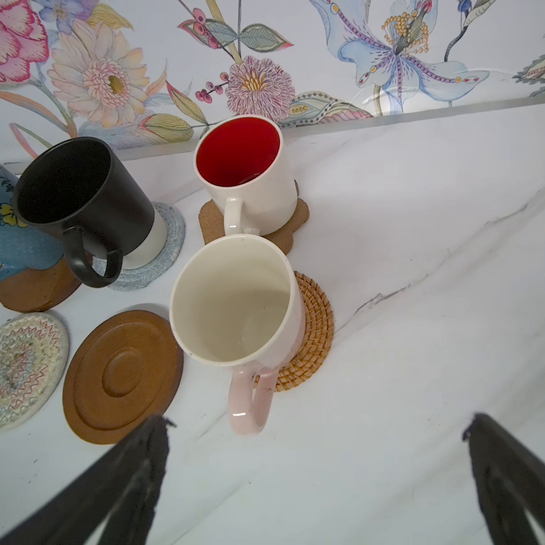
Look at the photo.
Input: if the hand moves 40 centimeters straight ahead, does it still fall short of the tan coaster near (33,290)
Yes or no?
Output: no
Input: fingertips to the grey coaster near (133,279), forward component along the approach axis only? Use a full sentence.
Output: Ignoring sideways offset, the grey coaster near (133,279) is ahead of the fingertips along the approach axis by 22.0 centimeters.
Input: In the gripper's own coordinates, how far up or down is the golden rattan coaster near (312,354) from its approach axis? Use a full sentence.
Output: The gripper's vertical error to the golden rattan coaster near (312,354), expressed in its own frame, is 10.2 centimeters down.
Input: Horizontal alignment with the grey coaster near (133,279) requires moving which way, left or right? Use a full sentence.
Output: To line up with the grey coaster near (133,279), the gripper must shift left.
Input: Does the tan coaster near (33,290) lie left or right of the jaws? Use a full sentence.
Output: To center on the tan coaster near (33,290), the arm must translate left.
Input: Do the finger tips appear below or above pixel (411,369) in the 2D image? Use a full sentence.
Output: The finger tips appear below pixel (411,369) in the 2D image.
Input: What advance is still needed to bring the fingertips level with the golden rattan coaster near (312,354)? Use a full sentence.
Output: The approach depth from the fingertips to the golden rattan coaster near (312,354) is about 14.5 centimeters.
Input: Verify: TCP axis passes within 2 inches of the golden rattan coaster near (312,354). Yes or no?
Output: no
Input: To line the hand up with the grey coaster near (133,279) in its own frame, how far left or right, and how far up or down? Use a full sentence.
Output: The in-plane displacement from the gripper axis to the grey coaster near (133,279) amounts to 19.8 centimeters left and 7.4 centimeters down.
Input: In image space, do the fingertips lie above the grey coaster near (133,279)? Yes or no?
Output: No.
